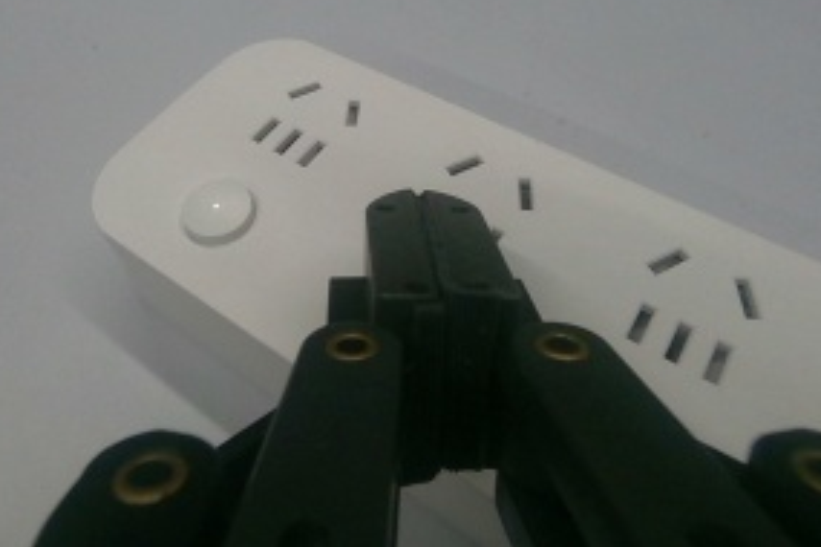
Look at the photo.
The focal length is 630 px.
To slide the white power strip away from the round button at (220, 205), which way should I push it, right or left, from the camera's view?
right
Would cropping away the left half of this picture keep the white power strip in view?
yes
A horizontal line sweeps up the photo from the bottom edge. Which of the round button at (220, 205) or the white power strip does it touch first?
the white power strip
